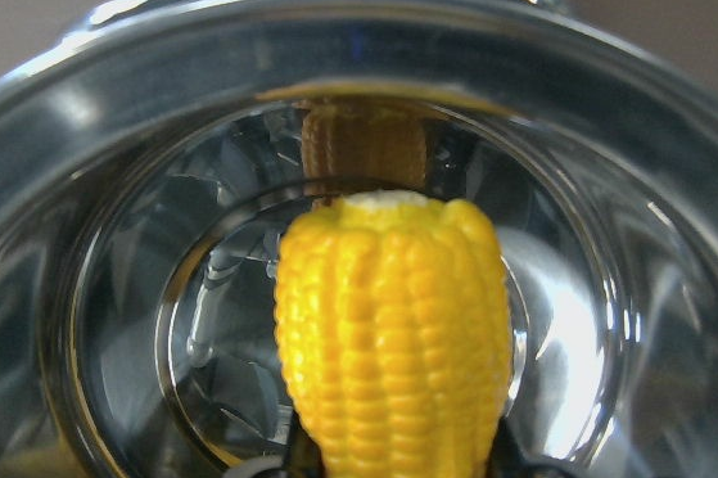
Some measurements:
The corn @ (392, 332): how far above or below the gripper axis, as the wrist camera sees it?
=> up by 4.1 centimeters
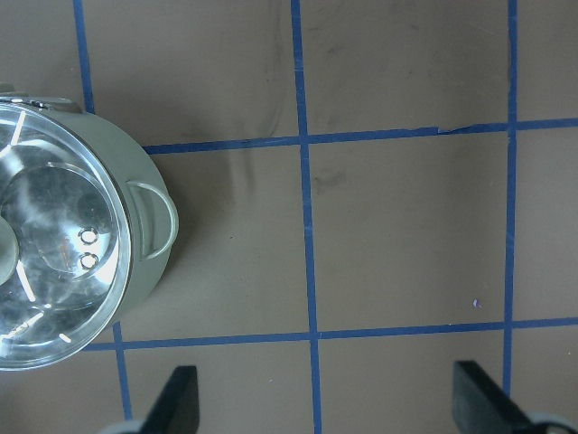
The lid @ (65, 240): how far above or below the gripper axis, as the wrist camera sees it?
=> up by 0.9 centimeters
